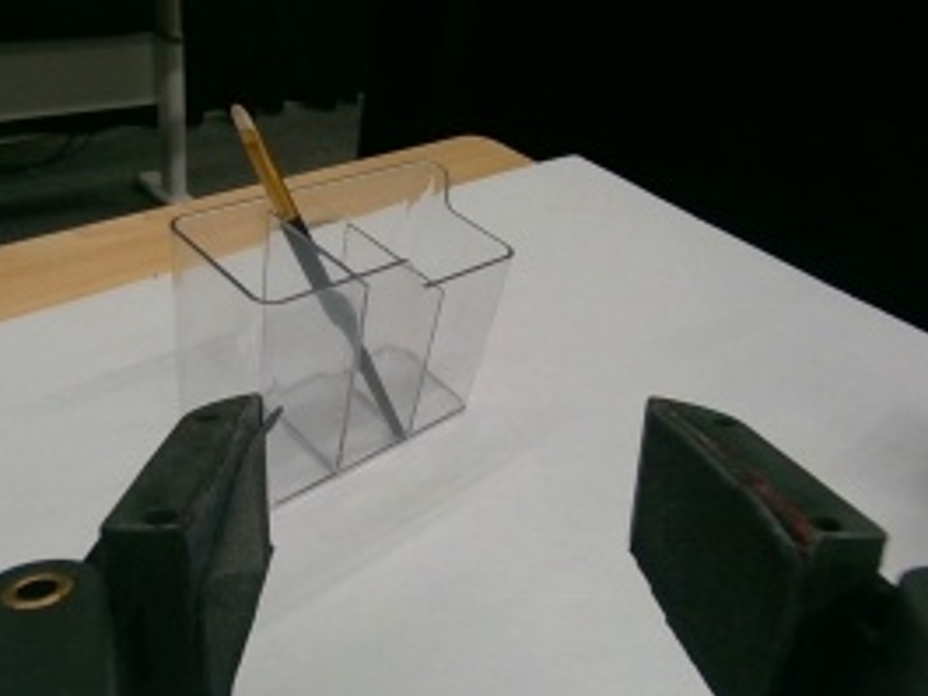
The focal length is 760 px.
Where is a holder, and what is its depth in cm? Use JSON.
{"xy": [334, 316], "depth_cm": 25.5}
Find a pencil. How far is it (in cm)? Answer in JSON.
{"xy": [278, 194], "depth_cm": 28.1}
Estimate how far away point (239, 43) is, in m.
2.152
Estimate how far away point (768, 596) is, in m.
0.073
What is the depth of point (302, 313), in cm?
24.4
